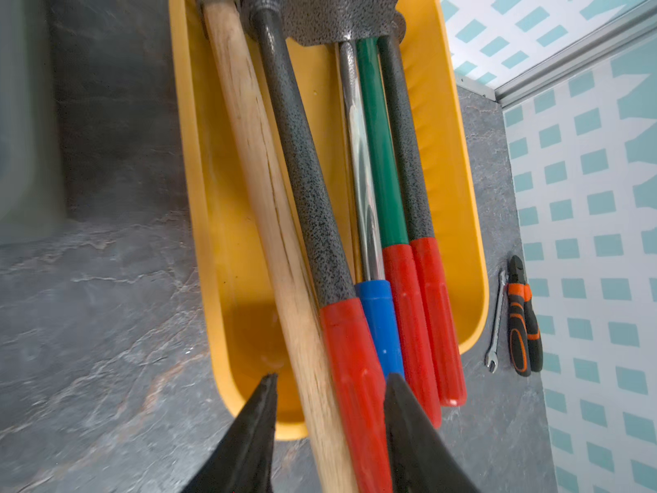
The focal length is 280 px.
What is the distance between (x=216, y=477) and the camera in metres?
0.059

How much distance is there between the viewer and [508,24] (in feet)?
1.204

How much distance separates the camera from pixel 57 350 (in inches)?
6.40

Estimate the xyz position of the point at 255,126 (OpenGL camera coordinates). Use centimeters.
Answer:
(-4.8, 7.4, -18.1)

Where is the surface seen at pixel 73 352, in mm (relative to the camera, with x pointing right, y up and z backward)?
(-152, -59, -166)

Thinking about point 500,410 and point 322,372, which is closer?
point 322,372

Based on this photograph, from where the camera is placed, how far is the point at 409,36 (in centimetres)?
30.1

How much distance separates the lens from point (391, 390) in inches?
3.35

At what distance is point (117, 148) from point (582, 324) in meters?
0.637

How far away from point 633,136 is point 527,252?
210mm

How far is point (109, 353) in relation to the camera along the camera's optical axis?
174 millimetres

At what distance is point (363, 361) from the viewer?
14.6cm

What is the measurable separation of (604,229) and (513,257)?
0.457 ft

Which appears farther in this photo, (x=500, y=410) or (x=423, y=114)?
(x=500, y=410)

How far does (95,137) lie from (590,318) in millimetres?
646

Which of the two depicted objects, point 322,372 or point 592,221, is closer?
point 322,372

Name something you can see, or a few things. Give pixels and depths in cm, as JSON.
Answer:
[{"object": "speckled shaft", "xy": [405, 171], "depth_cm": 24.1}, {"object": "storage box", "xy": [230, 255], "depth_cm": 21.2}, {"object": "green shaft", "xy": [380, 171], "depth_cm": 23.0}, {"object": "blue grip", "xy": [380, 325], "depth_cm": 17.7}, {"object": "small spanner", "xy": [497, 319], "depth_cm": 39.4}, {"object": "wooden handle", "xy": [259, 171], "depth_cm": 17.5}]

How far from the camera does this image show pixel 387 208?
0.220 meters
